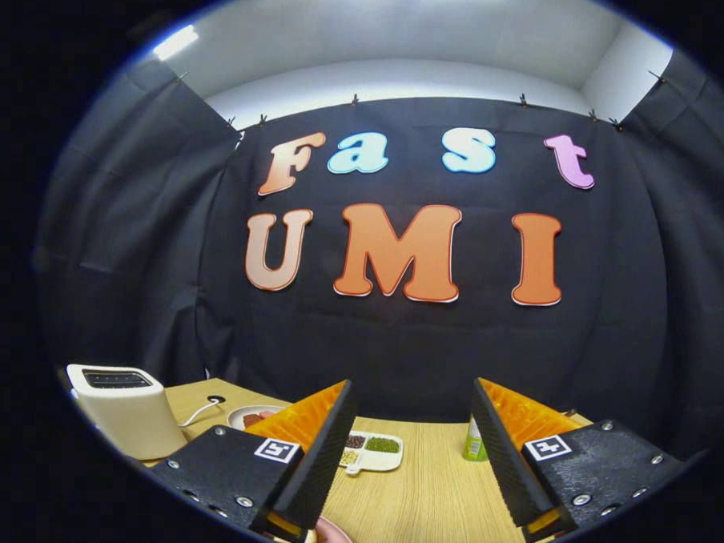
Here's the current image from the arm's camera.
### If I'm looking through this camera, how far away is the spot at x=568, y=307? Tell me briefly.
591 mm.

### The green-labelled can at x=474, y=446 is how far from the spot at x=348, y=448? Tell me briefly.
roughly 242 mm

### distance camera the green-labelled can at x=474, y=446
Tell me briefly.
Roughly 336 mm from the viewpoint.

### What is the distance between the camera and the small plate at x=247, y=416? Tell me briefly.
It's about 493 mm away.

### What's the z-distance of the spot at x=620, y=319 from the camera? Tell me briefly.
513 mm from the camera.

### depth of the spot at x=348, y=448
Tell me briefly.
The spot at x=348, y=448 sits about 408 mm away.

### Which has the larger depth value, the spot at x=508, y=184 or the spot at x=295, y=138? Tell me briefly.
I think the spot at x=295, y=138.

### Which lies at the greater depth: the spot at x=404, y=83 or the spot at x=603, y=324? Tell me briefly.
The spot at x=404, y=83 is the more distant one.

